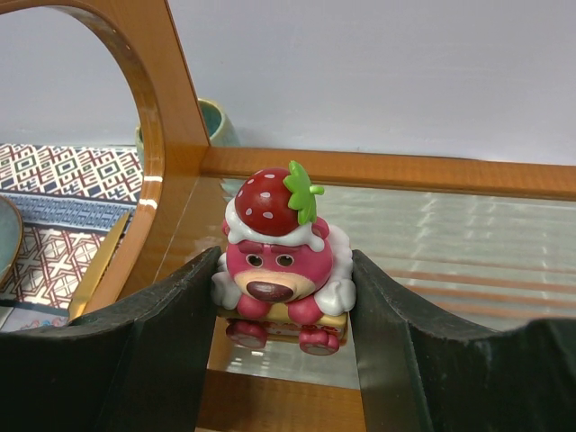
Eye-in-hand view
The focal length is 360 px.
The strawberry-hat pink bear at (279, 261) nearer to the lens than the shelf at (405, 171)? Answer in JSON. Answer: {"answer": true}
Give the depth of the spot at pixel (420, 162) relative to the camera. (in cm) Answer in JSON. Answer: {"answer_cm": 19.6}
Not the pixel distance, the real one: how far is the shelf at (405, 171) from the strawberry-hat pink bear at (279, 261) (cm)? Answer in JSON. Answer: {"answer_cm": 11.2}
Work out how far the spot at pixel (145, 150) is from the camera's viewpoint. (in cm) Answer in JSON. Answer: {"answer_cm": 16.4}
Tell which is farther away: the spot at pixel (479, 265) or the spot at pixel (144, 204). Answer in JSON. Answer: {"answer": "spot at pixel (479, 265)"}
